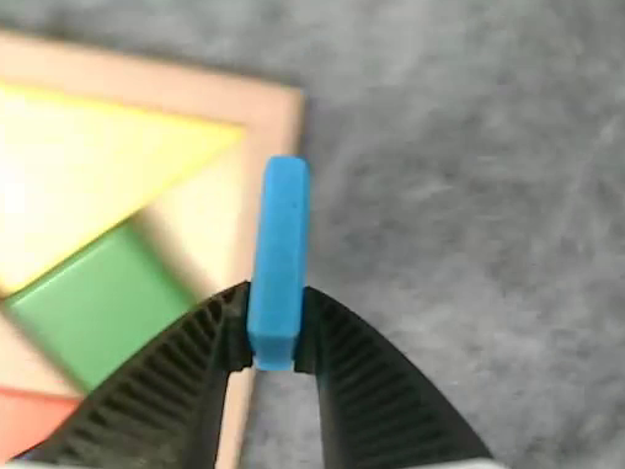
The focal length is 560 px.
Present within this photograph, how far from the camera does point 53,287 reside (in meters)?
0.129

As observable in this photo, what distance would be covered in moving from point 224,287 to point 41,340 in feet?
0.147

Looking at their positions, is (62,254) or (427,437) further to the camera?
(62,254)

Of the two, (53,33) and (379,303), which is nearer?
(53,33)

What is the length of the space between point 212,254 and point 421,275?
0.052 meters

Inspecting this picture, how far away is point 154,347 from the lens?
101 mm

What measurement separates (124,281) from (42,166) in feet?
0.102

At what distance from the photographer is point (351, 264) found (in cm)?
13.9

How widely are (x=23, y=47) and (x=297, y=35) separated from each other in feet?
0.184

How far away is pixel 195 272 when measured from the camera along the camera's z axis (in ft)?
0.445

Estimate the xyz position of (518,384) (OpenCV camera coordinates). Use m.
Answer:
(0.054, 0.040, 0.152)

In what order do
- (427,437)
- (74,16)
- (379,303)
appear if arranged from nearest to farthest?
(427,437) → (74,16) → (379,303)

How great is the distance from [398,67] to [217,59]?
0.040 m

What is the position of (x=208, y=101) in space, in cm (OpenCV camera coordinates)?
(-2.2, -2.8, 11.5)

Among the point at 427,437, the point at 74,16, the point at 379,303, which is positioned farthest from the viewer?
the point at 379,303

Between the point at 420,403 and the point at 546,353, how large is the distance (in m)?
0.071

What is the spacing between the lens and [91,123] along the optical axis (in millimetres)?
116

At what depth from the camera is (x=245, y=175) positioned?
12.2 centimetres

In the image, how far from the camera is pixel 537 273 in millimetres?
141

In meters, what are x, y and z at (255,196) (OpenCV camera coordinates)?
(-0.013, -0.009, 0.127)

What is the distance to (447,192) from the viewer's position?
0.436 ft

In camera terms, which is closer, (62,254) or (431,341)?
(62,254)

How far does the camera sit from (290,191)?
10.6 centimetres
